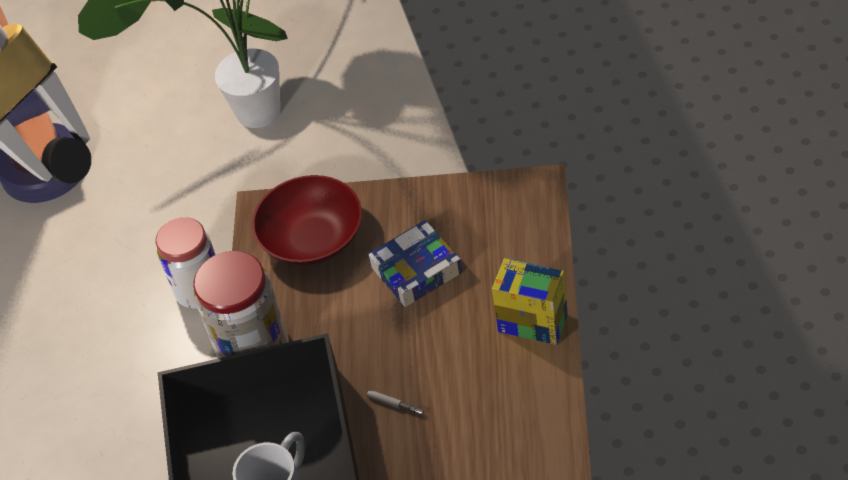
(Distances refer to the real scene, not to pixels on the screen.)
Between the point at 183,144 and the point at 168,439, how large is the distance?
1.701 feet

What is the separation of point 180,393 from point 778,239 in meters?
1.539

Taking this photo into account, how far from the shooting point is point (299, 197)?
2029 millimetres

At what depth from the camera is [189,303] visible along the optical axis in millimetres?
1947

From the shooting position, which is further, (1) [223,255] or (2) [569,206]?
(2) [569,206]

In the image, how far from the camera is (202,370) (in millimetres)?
1821

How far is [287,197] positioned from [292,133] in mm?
134

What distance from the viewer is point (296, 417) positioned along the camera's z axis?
184.0cm

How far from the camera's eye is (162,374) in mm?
1812

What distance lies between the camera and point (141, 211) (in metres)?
2.071

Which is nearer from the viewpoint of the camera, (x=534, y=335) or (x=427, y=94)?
(x=534, y=335)

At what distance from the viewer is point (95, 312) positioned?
1976 millimetres

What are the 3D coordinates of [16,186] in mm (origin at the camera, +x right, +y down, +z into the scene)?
(-535, -70, 2079)

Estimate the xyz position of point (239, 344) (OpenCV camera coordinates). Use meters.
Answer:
(-0.213, 0.121, 1.829)

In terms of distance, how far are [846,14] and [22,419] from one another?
214.8 cm

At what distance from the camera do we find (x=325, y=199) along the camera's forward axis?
6.646 feet

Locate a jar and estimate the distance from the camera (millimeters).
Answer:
[183,255], 1876 millimeters

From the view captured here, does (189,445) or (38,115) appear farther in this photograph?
(38,115)
